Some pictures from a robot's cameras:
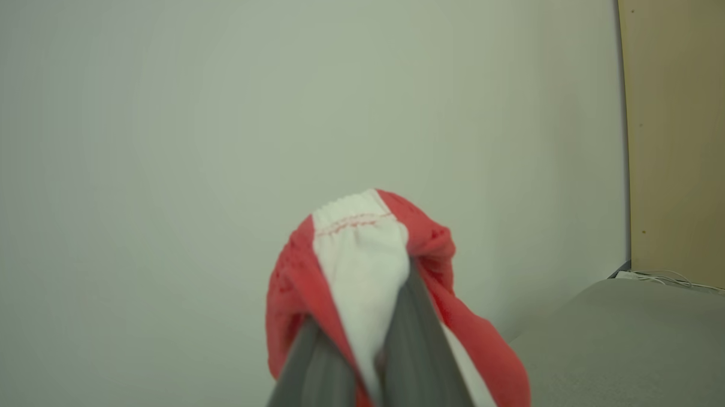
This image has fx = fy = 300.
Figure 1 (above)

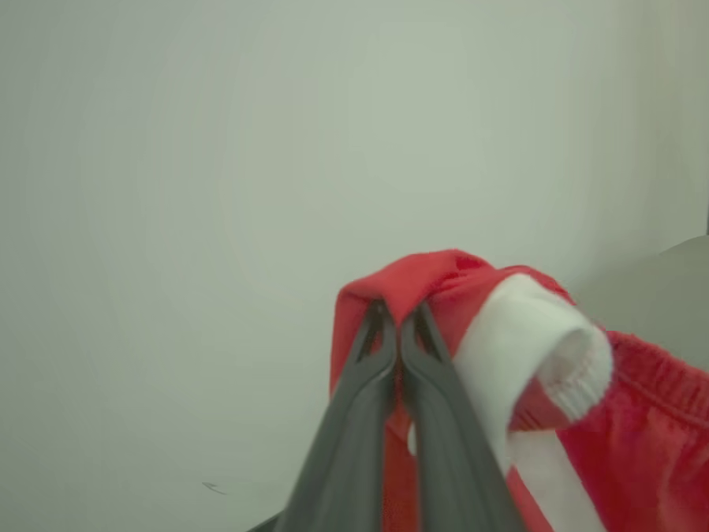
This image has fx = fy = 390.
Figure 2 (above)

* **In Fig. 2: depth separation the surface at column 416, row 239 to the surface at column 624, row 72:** 14.4 cm.
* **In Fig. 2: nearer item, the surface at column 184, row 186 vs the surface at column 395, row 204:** The surface at column 184, row 186.
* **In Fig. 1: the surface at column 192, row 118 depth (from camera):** 40.1 cm.
